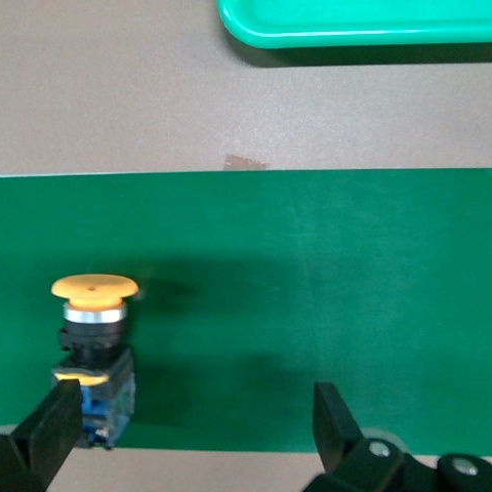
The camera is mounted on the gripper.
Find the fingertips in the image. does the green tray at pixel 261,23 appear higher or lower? In the image, the green tray at pixel 261,23 appears higher than the fingertips.
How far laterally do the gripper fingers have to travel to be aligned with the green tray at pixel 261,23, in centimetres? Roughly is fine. 3 cm to the right to line up with the green tray at pixel 261,23.
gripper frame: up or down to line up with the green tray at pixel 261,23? In the tool frame, pointing straight at the green tray at pixel 261,23 requires the gripper to move up.
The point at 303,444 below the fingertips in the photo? Yes.
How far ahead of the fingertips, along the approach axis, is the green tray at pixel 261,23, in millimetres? I'd say 103 mm.
